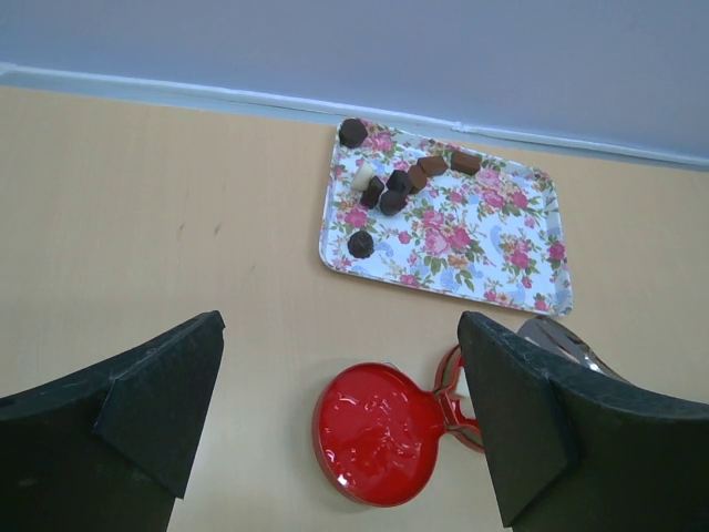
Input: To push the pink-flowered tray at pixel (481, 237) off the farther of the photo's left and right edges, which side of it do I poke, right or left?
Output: Right
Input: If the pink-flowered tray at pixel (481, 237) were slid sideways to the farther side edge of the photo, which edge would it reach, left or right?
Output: Left
